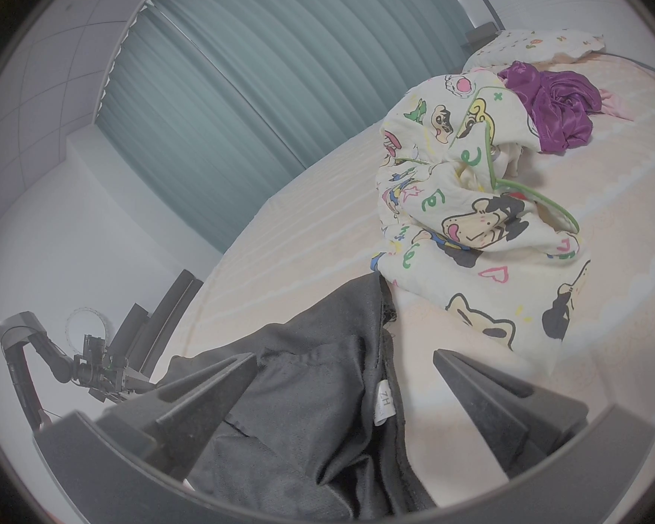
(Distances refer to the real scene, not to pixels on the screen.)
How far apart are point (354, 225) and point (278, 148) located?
149.6 cm

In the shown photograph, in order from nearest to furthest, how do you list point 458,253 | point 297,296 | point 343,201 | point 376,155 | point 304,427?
point 304,427 → point 458,253 → point 297,296 → point 343,201 → point 376,155

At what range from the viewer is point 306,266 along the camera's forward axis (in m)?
0.297

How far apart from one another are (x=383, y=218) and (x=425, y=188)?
9.6cm

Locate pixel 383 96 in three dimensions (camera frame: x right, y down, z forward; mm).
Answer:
(373, -1145, 1051)

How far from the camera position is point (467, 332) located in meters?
0.100

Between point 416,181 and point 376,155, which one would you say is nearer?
point 416,181

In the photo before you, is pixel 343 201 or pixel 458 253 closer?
pixel 458 253

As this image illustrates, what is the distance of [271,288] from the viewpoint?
1.071 ft

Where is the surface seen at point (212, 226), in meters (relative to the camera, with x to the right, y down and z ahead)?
(-1.362, -0.411, 2.096)

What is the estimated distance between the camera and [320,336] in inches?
6.33

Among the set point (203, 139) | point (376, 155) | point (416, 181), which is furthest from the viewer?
point (203, 139)

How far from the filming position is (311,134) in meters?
1.315

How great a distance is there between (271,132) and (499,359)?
1.737 m

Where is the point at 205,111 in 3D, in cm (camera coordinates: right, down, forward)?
(-104.7, -124.3, 121.2)

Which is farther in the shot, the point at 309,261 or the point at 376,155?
the point at 376,155

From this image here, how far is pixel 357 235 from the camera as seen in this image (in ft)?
0.847

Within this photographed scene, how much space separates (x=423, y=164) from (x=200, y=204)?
2322 millimetres

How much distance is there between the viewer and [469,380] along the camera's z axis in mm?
57

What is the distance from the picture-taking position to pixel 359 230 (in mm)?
265

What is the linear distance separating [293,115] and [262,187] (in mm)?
704

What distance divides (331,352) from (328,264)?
14.0 cm

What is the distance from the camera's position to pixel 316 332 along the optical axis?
0.166 meters
